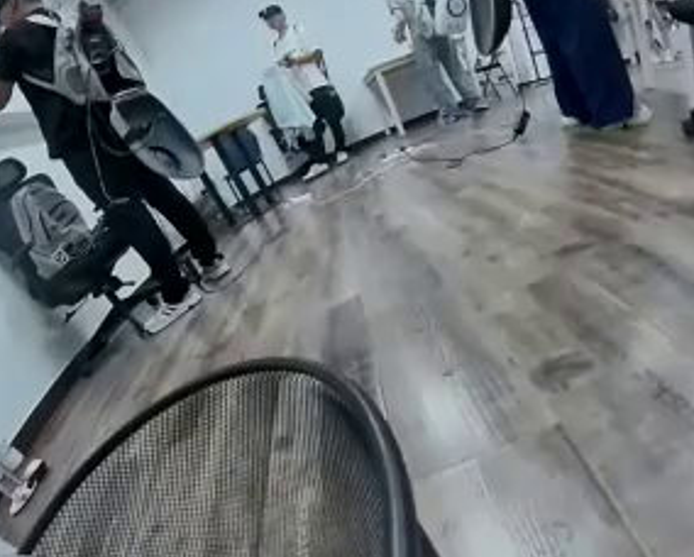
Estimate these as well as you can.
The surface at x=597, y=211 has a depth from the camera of 75 cm.
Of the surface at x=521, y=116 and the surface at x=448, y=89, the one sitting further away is the surface at x=448, y=89.
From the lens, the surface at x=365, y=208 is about 163 cm away.
